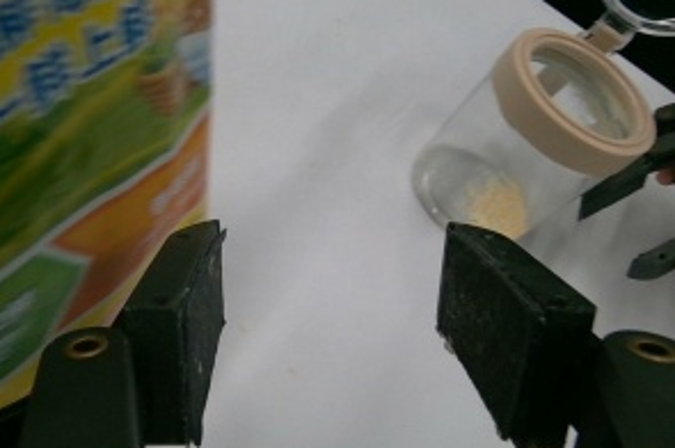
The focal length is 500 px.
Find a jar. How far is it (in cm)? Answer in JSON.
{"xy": [552, 126], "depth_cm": 21.4}
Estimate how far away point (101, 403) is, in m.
0.061
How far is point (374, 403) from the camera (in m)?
0.228
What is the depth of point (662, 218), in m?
0.362
